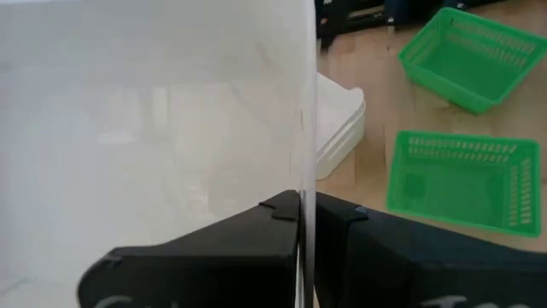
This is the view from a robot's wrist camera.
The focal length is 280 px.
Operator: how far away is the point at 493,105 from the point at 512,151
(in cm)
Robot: Roughly 8.2 centimeters in a straight line.
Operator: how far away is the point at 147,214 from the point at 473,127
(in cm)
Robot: Roughly 42.5 centimeters in a straight line.
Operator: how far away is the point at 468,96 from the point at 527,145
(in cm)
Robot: Roughly 9.4 centimeters in a straight line.
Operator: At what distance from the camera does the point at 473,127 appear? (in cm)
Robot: Somewhere near 38.6 centimeters.
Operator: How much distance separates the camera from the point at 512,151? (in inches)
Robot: Close to 13.2 inches.
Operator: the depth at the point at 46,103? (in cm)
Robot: About 18.3 centimeters.
